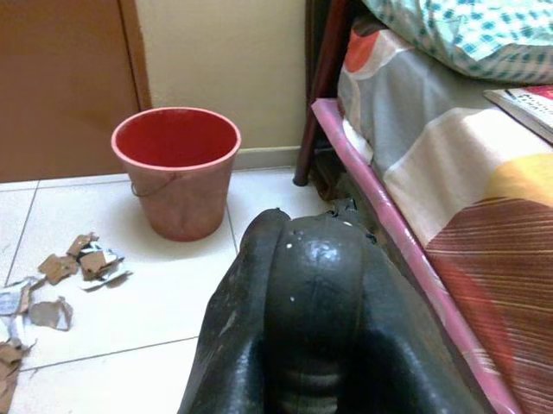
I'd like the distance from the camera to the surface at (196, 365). ~63 mm
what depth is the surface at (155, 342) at ~783 mm
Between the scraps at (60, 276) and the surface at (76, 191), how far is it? ~302 mm
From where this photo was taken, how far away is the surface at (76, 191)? ~1061 mm
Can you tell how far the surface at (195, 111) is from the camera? ~931 mm
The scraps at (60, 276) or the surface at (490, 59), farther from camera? the scraps at (60, 276)
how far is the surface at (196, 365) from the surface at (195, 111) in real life ~930 mm
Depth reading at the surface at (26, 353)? ~737 mm
